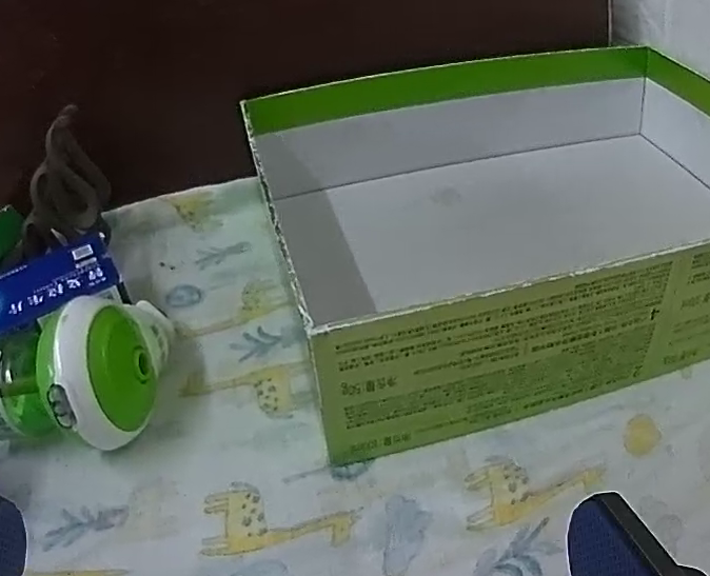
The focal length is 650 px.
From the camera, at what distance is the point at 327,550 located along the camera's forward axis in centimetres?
20.1

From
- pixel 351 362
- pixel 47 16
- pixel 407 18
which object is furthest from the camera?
pixel 407 18

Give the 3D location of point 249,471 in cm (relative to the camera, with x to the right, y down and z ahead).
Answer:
(-3.9, 6.8, 23.2)

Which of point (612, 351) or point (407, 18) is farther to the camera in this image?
point (407, 18)

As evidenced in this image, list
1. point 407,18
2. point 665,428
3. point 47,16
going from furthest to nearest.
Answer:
1. point 407,18
2. point 47,16
3. point 665,428

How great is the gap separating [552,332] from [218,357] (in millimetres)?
147

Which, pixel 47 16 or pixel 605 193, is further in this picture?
pixel 605 193

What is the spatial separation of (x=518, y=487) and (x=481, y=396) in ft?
0.114

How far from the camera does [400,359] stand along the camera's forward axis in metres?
0.203

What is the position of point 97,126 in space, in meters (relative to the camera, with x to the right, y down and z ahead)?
(-0.144, -0.093, 0.339)

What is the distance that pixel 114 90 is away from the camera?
331 mm

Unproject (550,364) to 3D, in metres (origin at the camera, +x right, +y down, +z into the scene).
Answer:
(0.070, 0.027, 0.223)

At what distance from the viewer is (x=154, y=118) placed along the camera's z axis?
0.346 metres

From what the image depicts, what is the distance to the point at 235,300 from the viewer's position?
0.316 m

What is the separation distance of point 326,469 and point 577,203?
0.219 meters

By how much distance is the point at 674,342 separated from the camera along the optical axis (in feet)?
0.771

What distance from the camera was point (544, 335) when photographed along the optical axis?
21.2cm

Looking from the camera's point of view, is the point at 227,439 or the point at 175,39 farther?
the point at 175,39

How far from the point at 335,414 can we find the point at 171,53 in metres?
0.226

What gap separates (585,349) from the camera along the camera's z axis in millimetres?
222

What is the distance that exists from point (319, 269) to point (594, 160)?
0.198 meters

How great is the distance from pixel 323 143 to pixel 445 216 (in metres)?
0.082

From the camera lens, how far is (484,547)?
0.644 ft
